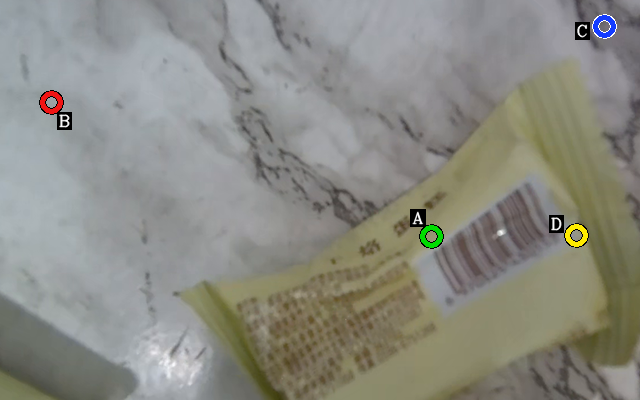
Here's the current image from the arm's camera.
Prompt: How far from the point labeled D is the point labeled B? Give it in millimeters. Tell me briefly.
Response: Close to 101 millimeters.

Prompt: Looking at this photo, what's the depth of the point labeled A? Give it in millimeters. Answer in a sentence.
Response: I'd say 66 millimeters.

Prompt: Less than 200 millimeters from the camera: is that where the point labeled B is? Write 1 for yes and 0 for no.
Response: 1

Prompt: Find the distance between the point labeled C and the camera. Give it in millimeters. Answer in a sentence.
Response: That's 78 millimeters.

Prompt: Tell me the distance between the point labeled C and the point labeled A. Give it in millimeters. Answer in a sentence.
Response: My estimate is 54 millimeters.

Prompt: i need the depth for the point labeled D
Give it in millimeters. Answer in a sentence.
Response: The depth is 61 millimeters.

